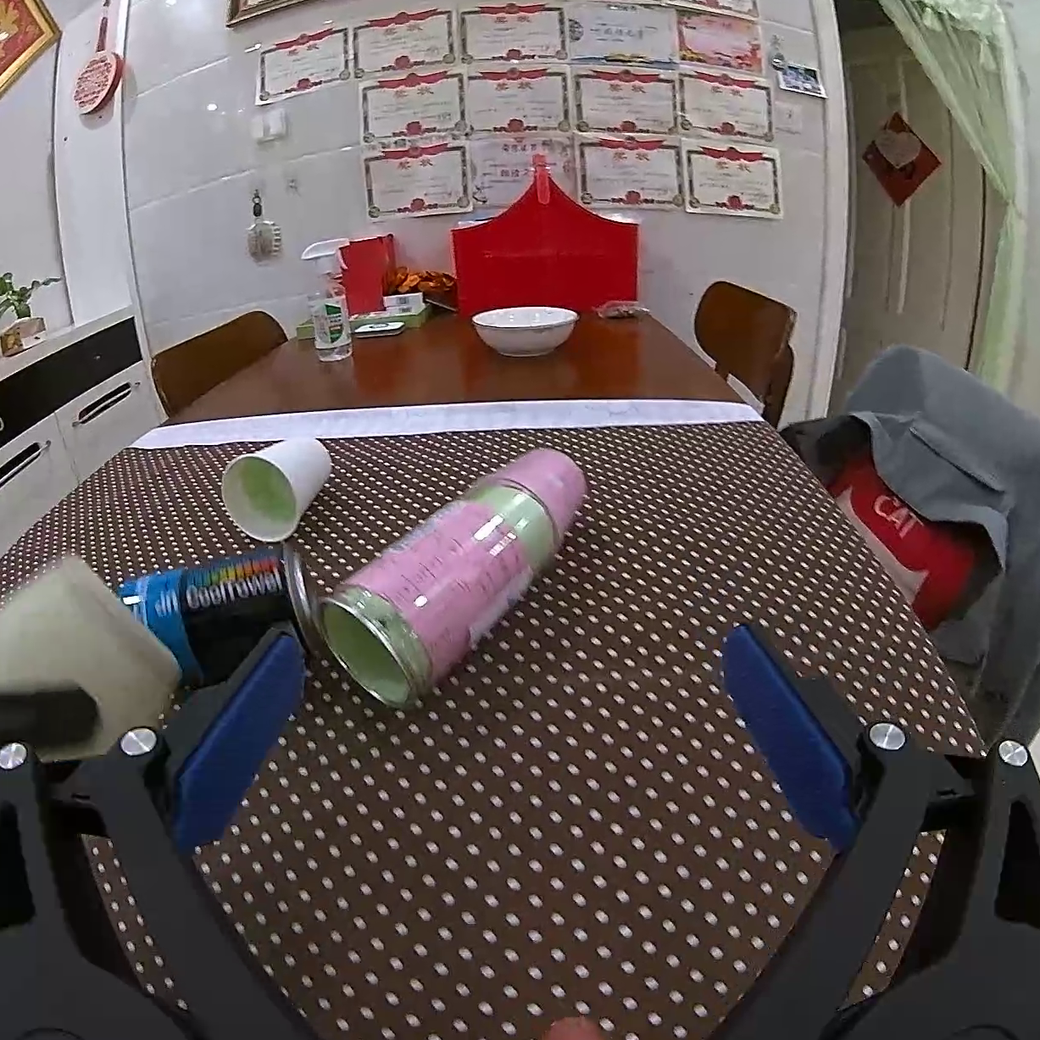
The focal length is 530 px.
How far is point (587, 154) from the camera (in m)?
1.120
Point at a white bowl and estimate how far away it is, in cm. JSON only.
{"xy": [517, 332], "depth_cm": 76.8}
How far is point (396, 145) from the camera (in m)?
1.119
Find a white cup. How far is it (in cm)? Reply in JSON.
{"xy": [272, 485], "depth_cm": 38.4}
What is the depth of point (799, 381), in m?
1.381
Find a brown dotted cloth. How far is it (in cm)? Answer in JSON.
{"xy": [574, 833], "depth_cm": 18.6}
